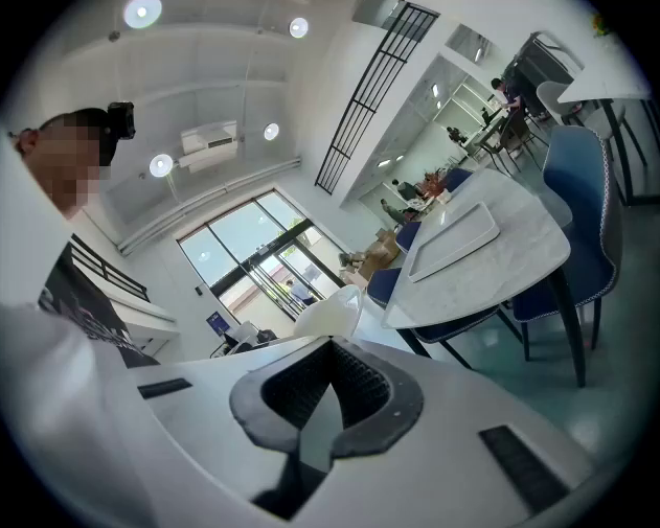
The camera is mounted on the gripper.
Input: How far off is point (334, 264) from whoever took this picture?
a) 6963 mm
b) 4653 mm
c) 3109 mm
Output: b
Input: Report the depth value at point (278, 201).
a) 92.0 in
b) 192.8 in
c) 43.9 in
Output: b
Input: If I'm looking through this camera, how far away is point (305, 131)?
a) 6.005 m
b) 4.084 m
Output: b
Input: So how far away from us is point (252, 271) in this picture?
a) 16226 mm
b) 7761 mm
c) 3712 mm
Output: c
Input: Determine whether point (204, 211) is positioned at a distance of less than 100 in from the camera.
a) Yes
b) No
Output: b
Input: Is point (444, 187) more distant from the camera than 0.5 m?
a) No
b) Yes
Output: b
